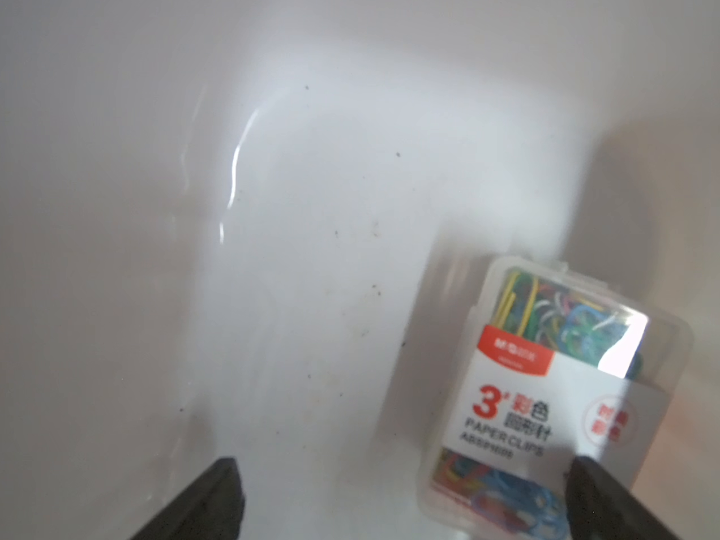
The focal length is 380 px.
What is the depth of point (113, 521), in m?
0.135
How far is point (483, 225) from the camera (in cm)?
11.0
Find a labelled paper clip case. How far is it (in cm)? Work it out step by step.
Position in the image: (569, 363)
Edge pixels: (455, 377), (647, 449)
Span in pixels = sqrt((647 - 455)^2 + (449 - 377)^2) = 205 px
Physical span ≈ 4.8 cm
Depth = focal length * physical span / span in pixels = 380 * 4.8 / 205 = 8.9 cm
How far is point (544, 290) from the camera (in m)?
0.090
